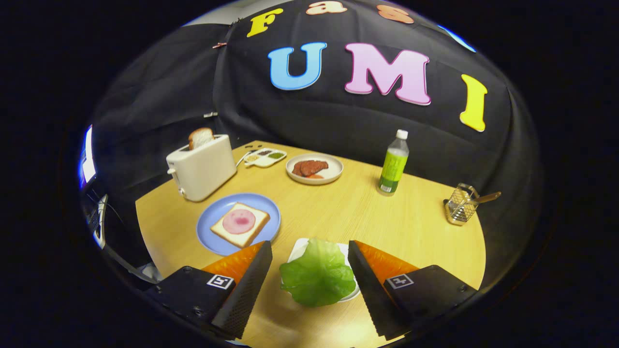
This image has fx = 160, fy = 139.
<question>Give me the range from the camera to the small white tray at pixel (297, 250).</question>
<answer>The small white tray at pixel (297, 250) sits about 27.7 centimetres away.</answer>
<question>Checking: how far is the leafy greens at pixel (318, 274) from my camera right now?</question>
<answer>Maybe 20.4 centimetres.</answer>
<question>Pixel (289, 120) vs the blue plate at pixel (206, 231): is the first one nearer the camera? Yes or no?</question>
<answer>no</answer>
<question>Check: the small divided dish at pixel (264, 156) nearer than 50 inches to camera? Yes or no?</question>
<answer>yes</answer>
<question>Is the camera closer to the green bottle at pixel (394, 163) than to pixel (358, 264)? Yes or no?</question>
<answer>no</answer>
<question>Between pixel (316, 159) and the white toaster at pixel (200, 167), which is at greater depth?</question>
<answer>Pixel (316, 159) is deeper.</answer>
